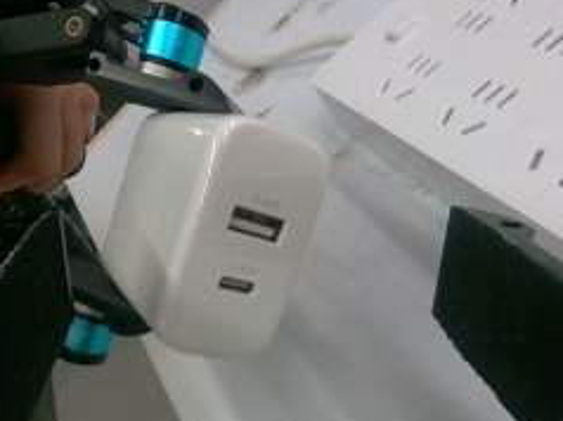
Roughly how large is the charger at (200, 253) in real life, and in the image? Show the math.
Actual span ≈ 4.6 cm
Edge pixels: (171, 343), (246, 117)
Span in the image = √((246 − 171)² + (343 − 117)²) = 238 px
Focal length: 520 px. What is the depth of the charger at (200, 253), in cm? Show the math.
Distance = focal length × actual span ÷ span in the image = 520 × 4.6 ÷ 238 = 10.1 cm
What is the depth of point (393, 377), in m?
0.173
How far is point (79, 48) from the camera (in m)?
0.125
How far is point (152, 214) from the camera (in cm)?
10.9
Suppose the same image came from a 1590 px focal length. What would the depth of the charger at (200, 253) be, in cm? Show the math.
Distance = focal length × actual span ÷ span in the image = 1590 × 4.6 ÷ 238 = 30.7 cm
